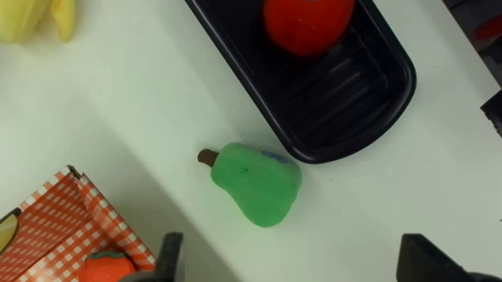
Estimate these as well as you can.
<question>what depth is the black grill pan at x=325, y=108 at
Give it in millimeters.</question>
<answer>403 mm</answer>
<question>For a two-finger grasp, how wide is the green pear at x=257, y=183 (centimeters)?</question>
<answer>5.5 cm</answer>
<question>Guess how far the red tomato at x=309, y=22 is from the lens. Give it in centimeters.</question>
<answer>33.9 cm</answer>
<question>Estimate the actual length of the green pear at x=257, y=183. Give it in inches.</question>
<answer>3.2 in</answer>
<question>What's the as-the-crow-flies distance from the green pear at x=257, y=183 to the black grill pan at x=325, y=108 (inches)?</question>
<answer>4.9 in</answer>
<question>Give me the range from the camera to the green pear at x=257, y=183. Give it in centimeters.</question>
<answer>34.3 cm</answer>
